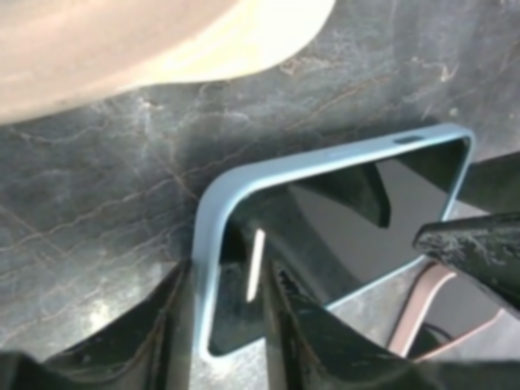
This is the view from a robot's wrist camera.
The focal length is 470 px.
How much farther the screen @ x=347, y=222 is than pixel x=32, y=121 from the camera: 7.7 cm.
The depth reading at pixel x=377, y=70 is 18.1 cm.
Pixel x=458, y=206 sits 27.5 cm from the camera.
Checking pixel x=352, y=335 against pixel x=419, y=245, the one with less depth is pixel x=352, y=335.
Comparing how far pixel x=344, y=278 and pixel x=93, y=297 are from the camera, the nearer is pixel x=93, y=297.
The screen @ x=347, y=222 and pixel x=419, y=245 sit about 4.5 cm from each other.
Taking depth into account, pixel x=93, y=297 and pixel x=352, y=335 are 8.9 cm apart.
